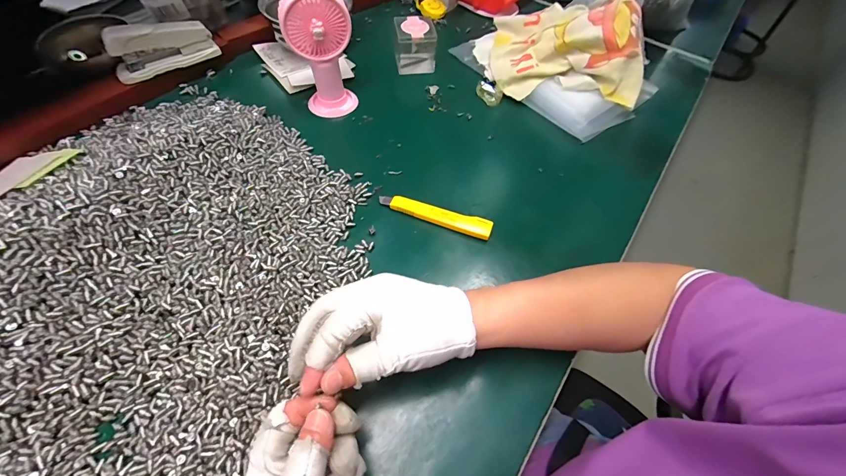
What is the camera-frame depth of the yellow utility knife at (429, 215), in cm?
39.1
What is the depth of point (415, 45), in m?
0.506
